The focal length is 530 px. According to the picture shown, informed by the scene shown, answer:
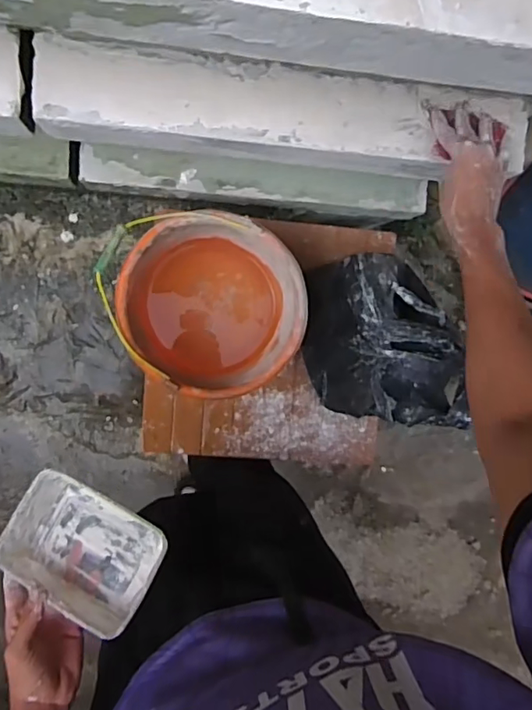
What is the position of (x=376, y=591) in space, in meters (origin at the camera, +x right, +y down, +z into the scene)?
(0.311, 0.666, 1.489)

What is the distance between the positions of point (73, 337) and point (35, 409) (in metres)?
0.21

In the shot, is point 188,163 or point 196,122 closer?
point 196,122

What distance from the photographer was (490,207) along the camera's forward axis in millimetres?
581

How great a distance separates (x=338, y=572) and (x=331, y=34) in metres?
0.61

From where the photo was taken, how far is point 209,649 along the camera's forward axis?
53.8cm

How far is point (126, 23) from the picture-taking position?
0.38 m

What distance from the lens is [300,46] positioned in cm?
40.2

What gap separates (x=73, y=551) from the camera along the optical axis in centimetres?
57.5

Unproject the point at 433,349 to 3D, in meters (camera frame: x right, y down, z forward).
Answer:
(0.251, -0.009, 0.791)

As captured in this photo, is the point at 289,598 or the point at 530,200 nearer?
the point at 289,598

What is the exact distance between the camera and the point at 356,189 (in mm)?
934

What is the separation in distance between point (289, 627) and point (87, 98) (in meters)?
0.61

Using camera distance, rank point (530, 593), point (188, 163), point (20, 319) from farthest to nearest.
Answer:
1. point (20, 319)
2. point (188, 163)
3. point (530, 593)

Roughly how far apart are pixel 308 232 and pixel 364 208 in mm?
109

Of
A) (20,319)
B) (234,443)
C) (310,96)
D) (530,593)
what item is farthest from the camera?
(20,319)

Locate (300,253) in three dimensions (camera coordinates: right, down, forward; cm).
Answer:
(6.3, -18.4, 95.9)

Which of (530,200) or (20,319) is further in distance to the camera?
(20,319)

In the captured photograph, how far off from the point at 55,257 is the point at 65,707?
3.462 ft

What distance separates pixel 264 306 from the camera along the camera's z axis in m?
0.93

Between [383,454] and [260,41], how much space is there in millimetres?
1285

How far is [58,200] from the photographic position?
51.68 inches

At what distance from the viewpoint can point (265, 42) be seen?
1.307ft
